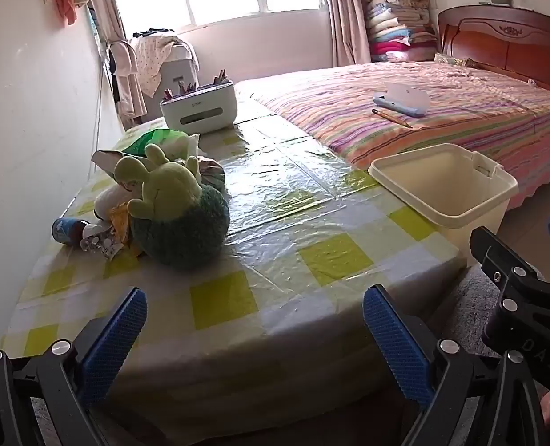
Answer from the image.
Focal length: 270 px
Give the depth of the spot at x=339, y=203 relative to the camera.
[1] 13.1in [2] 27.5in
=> [1]
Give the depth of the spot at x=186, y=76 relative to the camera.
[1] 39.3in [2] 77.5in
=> [2]
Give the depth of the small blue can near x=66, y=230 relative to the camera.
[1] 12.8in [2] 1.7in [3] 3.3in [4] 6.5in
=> [1]
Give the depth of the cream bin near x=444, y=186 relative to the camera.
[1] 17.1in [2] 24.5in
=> [1]
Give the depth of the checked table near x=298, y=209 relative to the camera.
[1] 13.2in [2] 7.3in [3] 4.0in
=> [1]
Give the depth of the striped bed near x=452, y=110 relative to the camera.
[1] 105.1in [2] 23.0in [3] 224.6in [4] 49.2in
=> [2]
